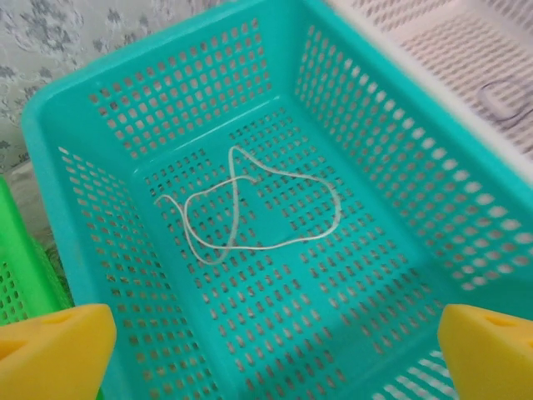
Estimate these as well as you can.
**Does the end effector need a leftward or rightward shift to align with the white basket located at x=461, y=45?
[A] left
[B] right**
[B] right

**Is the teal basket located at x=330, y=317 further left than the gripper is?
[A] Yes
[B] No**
[B] No

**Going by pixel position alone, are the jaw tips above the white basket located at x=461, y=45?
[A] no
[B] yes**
[A] no

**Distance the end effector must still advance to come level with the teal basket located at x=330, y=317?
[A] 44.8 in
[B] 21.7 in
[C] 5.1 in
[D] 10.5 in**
[C] 5.1 in

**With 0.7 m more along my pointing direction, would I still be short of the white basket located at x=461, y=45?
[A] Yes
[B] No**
[B] No

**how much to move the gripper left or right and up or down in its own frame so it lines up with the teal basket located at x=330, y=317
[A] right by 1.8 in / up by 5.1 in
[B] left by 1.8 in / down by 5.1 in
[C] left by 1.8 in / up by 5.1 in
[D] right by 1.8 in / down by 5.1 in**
[D] right by 1.8 in / down by 5.1 in

